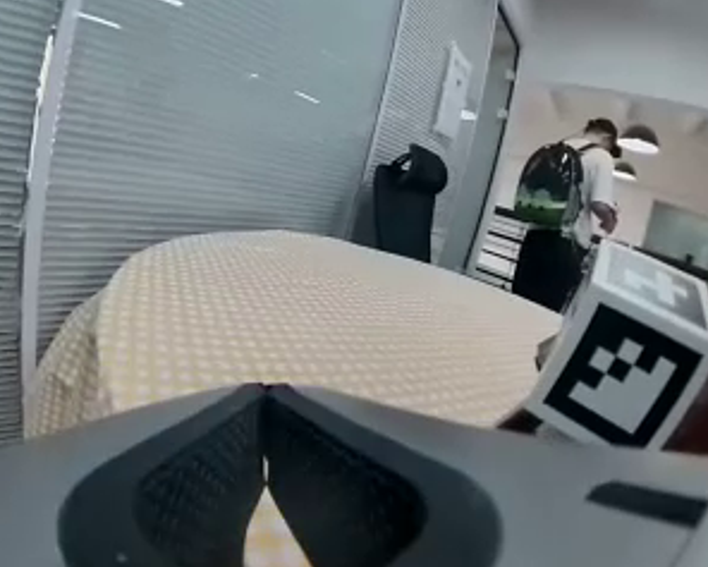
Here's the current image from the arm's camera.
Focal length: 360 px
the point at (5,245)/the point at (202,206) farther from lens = the point at (202,206)
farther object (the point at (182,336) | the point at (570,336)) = the point at (182,336)
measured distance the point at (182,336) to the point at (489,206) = 120 in
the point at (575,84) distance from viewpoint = 102 in
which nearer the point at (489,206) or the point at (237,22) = the point at (237,22)
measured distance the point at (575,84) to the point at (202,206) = 123 in
